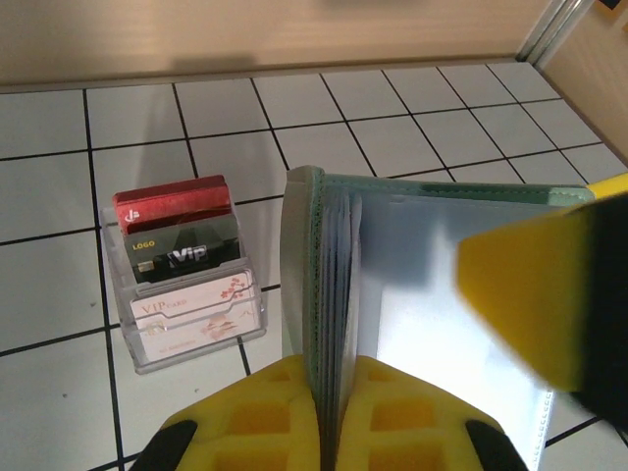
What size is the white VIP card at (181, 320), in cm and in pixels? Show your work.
Real span: about 8.8 cm
Edges: (140, 332), (256, 300)
Apparent span = sqrt((256 - 140)^2 + (332 - 300)^2) = 120 px
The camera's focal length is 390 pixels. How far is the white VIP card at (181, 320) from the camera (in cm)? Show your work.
Distance from the camera = focal length * real span / apparent span = 390 * 8.8 / 120 = 28.6 cm
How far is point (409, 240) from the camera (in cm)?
11.4
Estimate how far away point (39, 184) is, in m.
0.37
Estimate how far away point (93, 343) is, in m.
0.31
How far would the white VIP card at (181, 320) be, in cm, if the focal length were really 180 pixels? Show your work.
Distance from the camera = focal length * real span / apparent span = 180 * 8.8 / 120 = 13.2 cm
